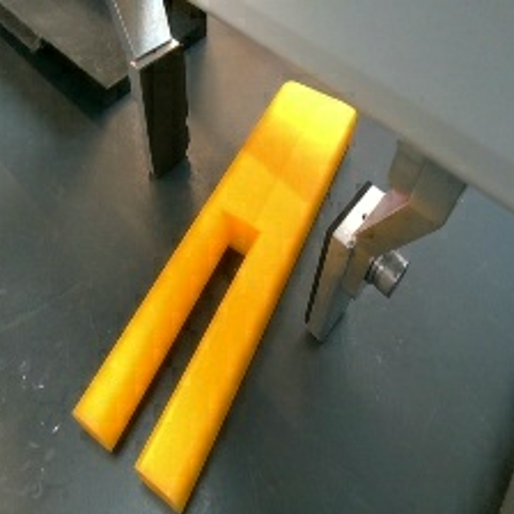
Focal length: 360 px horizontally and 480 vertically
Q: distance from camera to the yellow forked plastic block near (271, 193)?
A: I'd say 0.142 m.
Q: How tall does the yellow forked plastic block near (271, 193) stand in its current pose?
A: Its top is 0.015 m up.
